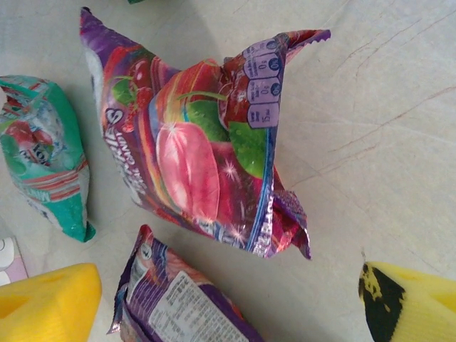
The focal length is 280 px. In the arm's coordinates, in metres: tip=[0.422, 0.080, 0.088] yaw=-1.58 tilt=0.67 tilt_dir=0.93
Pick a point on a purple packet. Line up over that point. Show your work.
Purple packet: pixel (167, 303)
Spot straight below the gripper: (270, 247)
Error right in the picture ≈ -0.076 m
Error up in the picture ≈ -0.055 m
Picture right, in the arm's axes = (cos(yaw), sin(yaw)) = (cos(-1.58), sin(-1.58)) = (-0.009, -1.000)
Picture up, in the arm's axes = (-sin(yaw), cos(yaw)) = (1.000, -0.009)
Move = error right * picture right + error up * picture up = -0.076 * (-0.009, -1.000) + (-0.055) * (1.000, -0.009) = (-0.054, 0.076) m
Goal = tip + move = (0.422, 0.080) + (-0.054, 0.076) = (0.368, 0.156) m
Distance to move = sqrt((-0.054)^2 + 0.076^2) = 0.093 m
Lined up before the move (within 0.02 m)? 0.093 >= 0.02, so no
